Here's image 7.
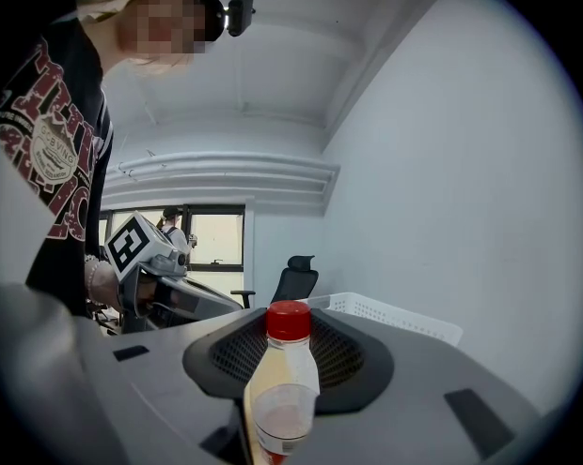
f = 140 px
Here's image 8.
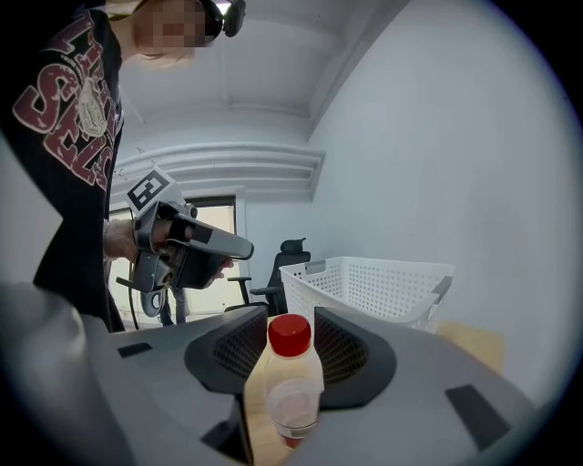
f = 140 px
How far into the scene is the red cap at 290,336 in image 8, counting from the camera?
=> Roughly 0.3 feet
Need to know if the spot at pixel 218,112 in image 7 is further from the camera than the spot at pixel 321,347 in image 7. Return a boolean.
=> True
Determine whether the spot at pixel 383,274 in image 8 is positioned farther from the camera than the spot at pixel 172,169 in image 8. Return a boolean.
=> False
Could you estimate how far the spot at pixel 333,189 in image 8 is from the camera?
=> Roughly 4.5 feet
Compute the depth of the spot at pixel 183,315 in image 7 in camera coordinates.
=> Roughly 0.4 feet
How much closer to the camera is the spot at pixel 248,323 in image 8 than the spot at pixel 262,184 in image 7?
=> 5.5 feet
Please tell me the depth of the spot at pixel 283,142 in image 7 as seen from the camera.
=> Roughly 6.0 feet
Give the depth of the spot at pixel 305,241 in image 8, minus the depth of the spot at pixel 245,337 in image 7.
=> 5.8 feet
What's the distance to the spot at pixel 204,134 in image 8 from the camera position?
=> Roughly 4.8 feet
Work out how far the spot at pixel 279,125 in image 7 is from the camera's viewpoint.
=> Roughly 6.2 feet
